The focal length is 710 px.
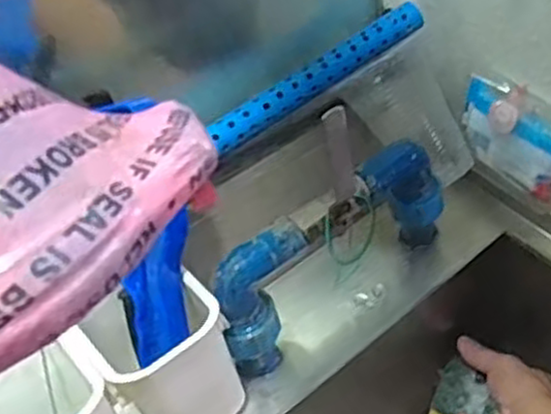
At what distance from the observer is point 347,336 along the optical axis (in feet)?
1.83

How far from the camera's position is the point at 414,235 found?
0.60 metres

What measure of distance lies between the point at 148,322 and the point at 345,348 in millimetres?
154

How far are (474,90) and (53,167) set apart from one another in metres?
0.52

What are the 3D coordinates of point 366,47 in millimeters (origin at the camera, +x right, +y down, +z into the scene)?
(77, -130, 582)

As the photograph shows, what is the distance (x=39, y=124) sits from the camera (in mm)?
116

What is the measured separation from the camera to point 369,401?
888 millimetres

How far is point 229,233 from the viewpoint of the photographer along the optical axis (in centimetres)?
58.0

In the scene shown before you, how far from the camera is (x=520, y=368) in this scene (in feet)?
1.87

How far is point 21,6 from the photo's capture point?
20.88 inches

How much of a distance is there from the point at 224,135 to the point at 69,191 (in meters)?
0.45

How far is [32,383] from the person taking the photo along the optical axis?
0.51m

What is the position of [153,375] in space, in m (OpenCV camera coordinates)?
(-0.063, 0.097, 0.445)

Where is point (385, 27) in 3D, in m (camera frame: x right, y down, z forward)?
(0.093, -0.149, 0.585)

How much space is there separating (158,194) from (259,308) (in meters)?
0.39

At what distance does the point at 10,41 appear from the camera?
0.52 m
